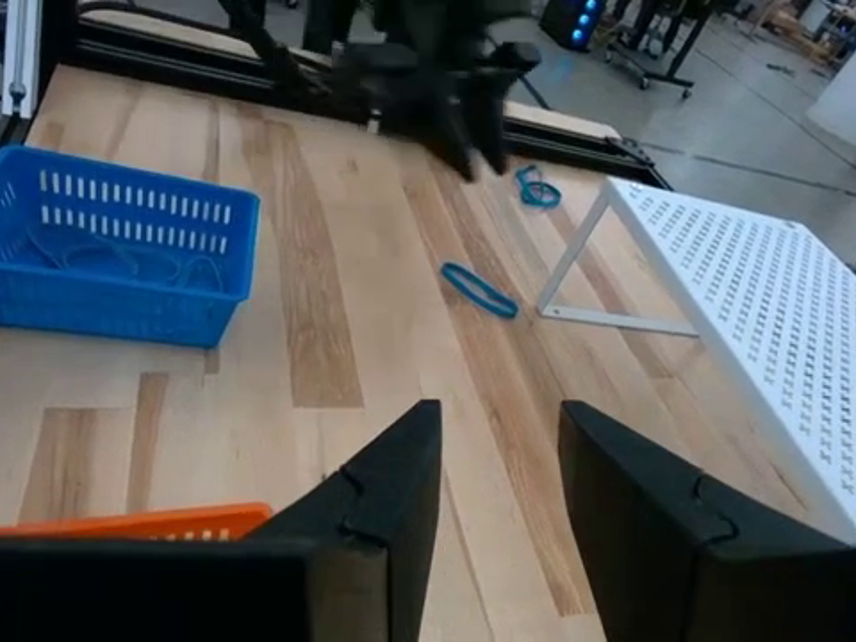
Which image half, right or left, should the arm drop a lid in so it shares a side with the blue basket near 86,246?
left
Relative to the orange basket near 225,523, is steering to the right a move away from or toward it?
away from
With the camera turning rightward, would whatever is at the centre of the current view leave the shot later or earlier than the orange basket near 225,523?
later
